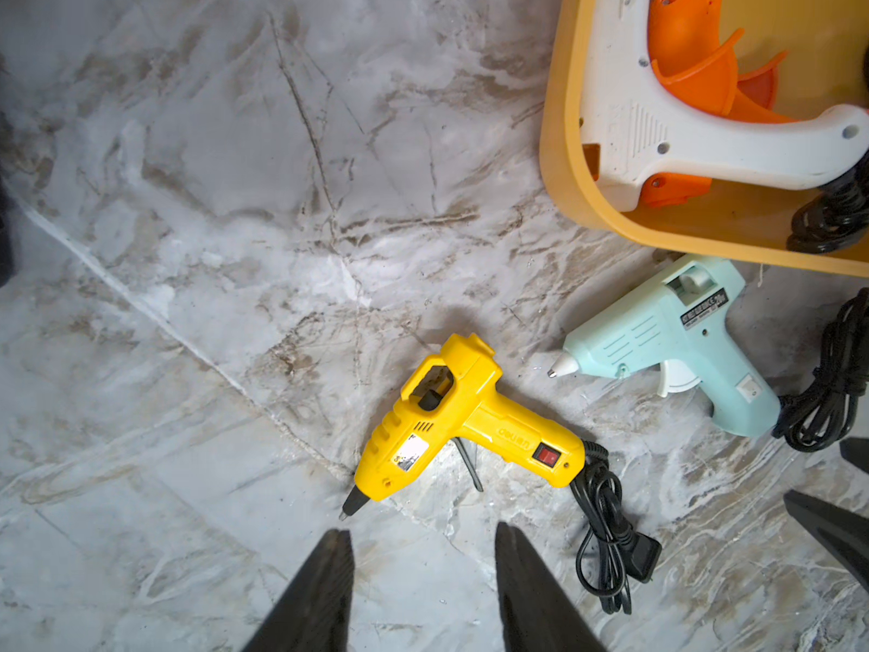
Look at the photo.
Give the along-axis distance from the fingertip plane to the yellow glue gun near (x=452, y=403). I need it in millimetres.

Approximately 103mm

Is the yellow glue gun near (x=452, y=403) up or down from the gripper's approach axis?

Down

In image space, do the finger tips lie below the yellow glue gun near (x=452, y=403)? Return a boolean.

True

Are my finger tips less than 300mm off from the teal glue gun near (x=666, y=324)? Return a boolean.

True

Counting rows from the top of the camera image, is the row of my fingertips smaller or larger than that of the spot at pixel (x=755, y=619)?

Smaller

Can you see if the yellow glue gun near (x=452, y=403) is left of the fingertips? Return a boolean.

False

